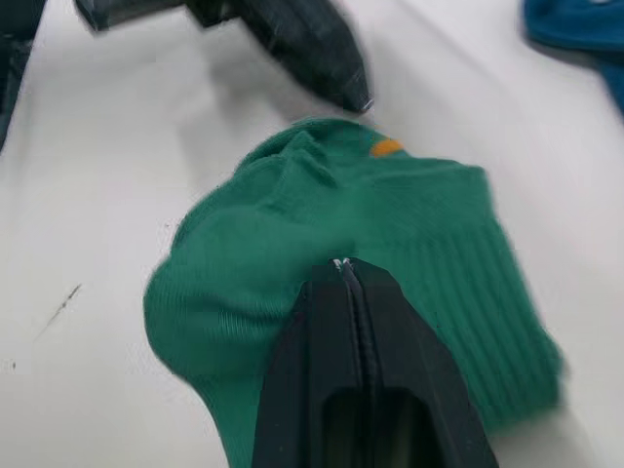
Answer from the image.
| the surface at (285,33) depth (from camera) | 5.4 inches |
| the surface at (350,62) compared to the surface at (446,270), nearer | The surface at (446,270) |
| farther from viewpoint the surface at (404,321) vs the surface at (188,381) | The surface at (188,381) |
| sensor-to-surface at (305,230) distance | 4.5 inches |
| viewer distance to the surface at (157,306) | 3.8 inches |
